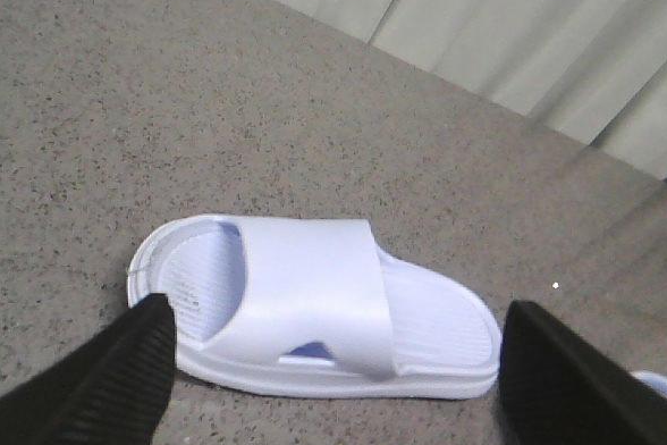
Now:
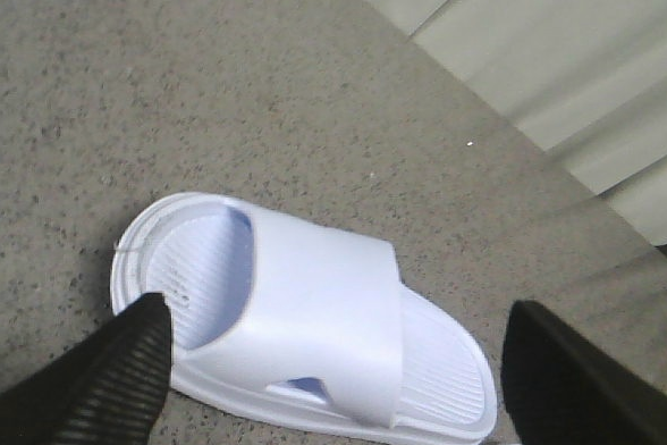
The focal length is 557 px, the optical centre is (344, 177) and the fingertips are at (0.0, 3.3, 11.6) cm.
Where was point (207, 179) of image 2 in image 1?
[199, 208]
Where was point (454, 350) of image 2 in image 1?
[456, 305]
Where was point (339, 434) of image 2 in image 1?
[361, 395]
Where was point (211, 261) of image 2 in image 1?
[213, 271]
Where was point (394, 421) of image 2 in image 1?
[399, 368]
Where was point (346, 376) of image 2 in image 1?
[342, 333]
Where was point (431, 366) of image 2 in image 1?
[434, 322]
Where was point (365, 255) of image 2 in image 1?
[344, 235]
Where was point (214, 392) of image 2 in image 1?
[238, 374]
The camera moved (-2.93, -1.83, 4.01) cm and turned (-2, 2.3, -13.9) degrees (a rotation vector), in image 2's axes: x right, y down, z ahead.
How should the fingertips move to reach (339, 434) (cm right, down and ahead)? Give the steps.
Match in image 1: (361, 395)
Lens distortion: small
Without the rotation = (361, 395) rotated by (2, -2.3, 13.9) degrees = (289, 368)
Disparity in y = 368 - 434 = -66 px
Pixels from centre = 368 - 177 = 191 px
Depth = (focal length * move down - pixels from centre * move ahead) / disparity = (557 * (-1.83) - 191 * 4.01) / (-66) = (-1019.31 - 765.91) / (-66) = -1785.22 / (-66) = 27.0 cm
Right of the camera = (x - centre x) * depth / focal length = (339 - 344) * 27.0 / 557 = -0.2 cm
Down from the camera = (y - centre y) * depth / focal length = (434 - 177) * 27.0 / 557 = 12.5 cm
Offset = (right, down, depth) - fingertips = (-0.2, 12.5, 27.0) - (0.0, 3.3, 11.6) = (-0.2, 9.2, 15.4) cm
Would closing now pinch that exact spot? no
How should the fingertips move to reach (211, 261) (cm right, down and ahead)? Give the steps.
Match in image 1: (213, 271)
Lens distortion: small
Without the rotation = (213, 271) rotated by (2, -2.3, 13.9) degrees = (173, 215)
Disparity in y = 215 - 261 = -46 px
Pixels from centre = 215 - 177 = 38 px
Depth = (focal length * move down - pixels from centre * move ahead) / disparity = (557 * (-1.83) - 38 * 4.01) / (-46) = (-1019.31 - 152.38) / (-46) = -1171.69 / (-46) = 25.5 cm
Right of the camera = (x - centre x) * depth / focal length = (211 - 344) * 25.5 / 557 = -6.1 cm
Down from the camera = (y - centre y) * depth / focal length = (261 - 177) * 25.5 / 557 = 3.8 cm
Offset = (right, down, depth) - fingertips = (-6.1, 3.8, 25.5) - (0.0, 3.3, 11.6) = (-6.1, 0.5, 13.9) cm
Would closing now pinch that exact spot? no
